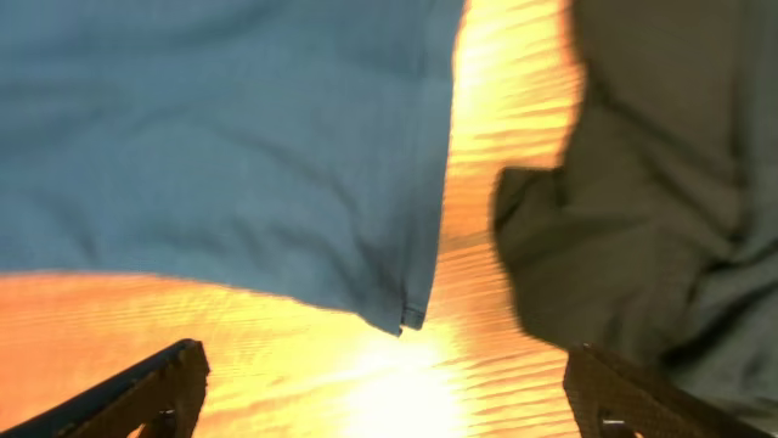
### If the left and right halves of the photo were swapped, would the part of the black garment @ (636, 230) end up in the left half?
yes

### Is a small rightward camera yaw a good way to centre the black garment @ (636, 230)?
yes

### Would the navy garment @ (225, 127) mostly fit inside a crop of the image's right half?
no

